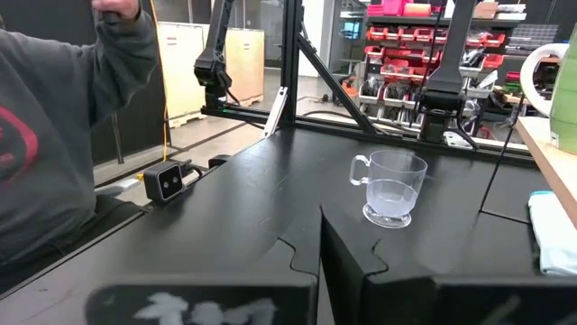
### What distance separates the light blue cloth located at [554, 225] from the camera? No need to be exact.
15 inches

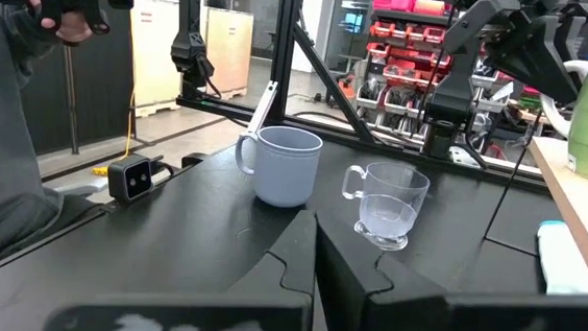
### What distance separates the small black box located at [133, 178] from the camera? No need to be exact.
16 inches

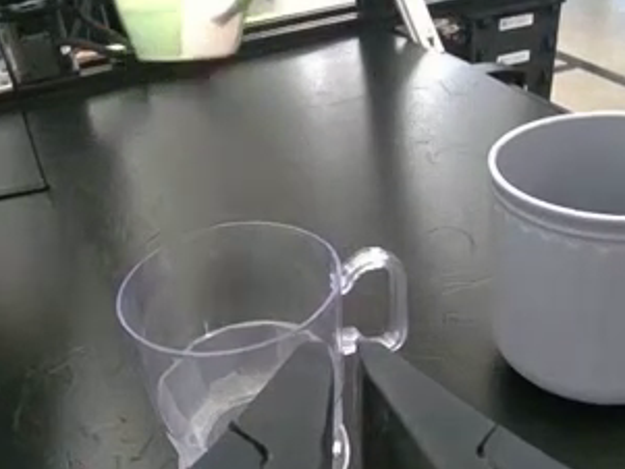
### What distance separates the spot at pixel [94, 125] from the camera? No need to be exact.
23 inches

